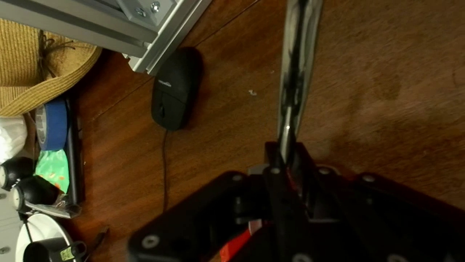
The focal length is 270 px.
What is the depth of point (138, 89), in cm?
38.9
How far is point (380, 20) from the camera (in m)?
0.235
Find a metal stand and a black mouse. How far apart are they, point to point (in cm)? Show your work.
Metal stand: at (138, 27), depth ≈ 28.9 cm
Black mouse: at (176, 84), depth ≈ 31.4 cm
Gap in the image plane ≈ 6.7 cm
Depth gap = 31.4 − 28.9 = 2.5 cm
Total distance = √(gap in the image plane² + depth gap²) = √(6.7² + 2.5²) = 7.2 cm
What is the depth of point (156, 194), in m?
0.373
